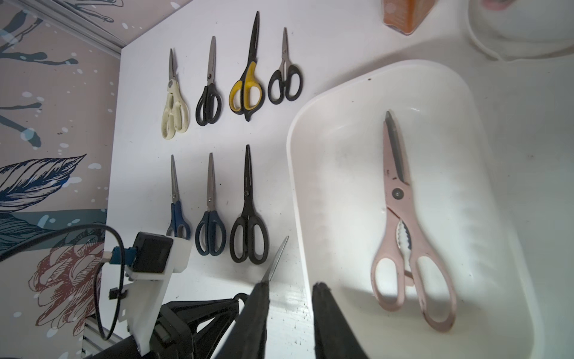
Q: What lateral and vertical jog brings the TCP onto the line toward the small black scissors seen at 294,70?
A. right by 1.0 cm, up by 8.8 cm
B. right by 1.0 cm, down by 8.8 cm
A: A
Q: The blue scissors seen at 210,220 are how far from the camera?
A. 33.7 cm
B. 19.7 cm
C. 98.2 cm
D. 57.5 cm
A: A
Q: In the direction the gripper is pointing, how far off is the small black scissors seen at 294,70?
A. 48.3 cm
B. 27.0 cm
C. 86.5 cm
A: B
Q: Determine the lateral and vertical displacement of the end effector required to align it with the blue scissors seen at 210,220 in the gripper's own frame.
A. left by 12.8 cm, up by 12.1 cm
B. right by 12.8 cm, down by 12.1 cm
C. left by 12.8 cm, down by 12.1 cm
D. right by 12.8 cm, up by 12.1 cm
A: C
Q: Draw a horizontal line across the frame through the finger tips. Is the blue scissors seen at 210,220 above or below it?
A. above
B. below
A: A
